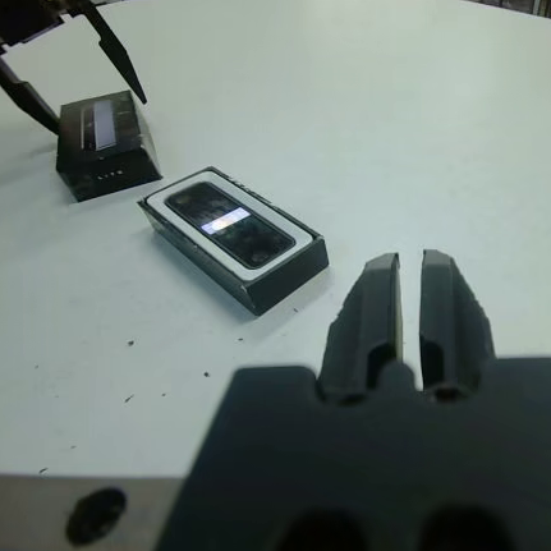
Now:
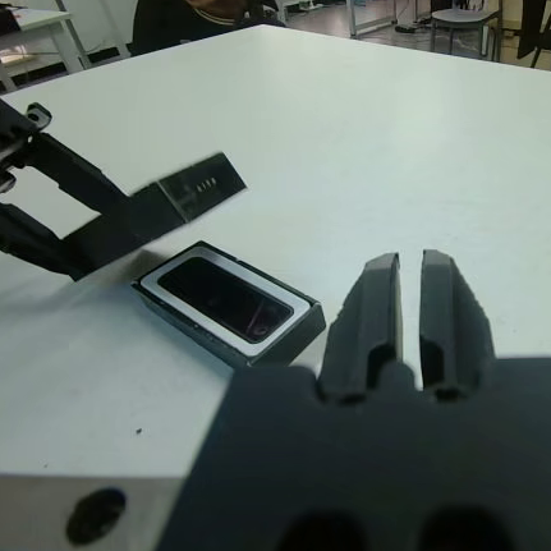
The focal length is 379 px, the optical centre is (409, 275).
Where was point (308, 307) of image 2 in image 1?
[311, 240]
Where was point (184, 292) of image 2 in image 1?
[189, 214]
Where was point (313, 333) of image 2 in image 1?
[314, 269]
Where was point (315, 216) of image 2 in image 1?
[332, 156]
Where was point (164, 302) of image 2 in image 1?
[168, 221]
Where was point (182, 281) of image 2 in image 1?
[188, 204]
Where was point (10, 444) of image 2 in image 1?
[5, 343]
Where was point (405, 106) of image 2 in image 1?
[441, 55]
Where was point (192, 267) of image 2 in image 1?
[199, 191]
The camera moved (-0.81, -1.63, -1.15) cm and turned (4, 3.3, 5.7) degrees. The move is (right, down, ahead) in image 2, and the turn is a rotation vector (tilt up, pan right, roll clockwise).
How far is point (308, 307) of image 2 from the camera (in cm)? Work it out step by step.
Same point in image 1: (311, 240)
Lens distortion: small
With the camera's turn undone = (311, 240) rotated by (-4, -3.3, -5.7) degrees = (286, 277)
Shift in y = 277 - 307 = -30 px
Pixels from centre = 277 - 275 = 2 px
Depth = (focal length * move down - pixels from centre * move ahead) / shift = (379 * (-1.63) - 2 * (-1.15)) / (-30) = (-617.77 - (-2.3)) / (-30) = -615.47 / (-30) = 20.5 cm
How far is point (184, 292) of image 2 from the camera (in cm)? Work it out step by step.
Same point in image 1: (189, 214)
Lens distortion: small
With the camera's turn undone = (189, 214) rotated by (-4, -3.3, -5.7) degrees = (157, 263)
Shift in y = 263 - 292 = -29 px
Pixels from centre = 263 - 275 = -12 px
Depth = (focal length * move down - pixels from centre * move ahead) / shift = (379 * (-1.63) - (-12) * (-1.15)) / (-29) = (-617.77 - 13.8) / (-29) = -631.57 / (-29) = 21.8 cm
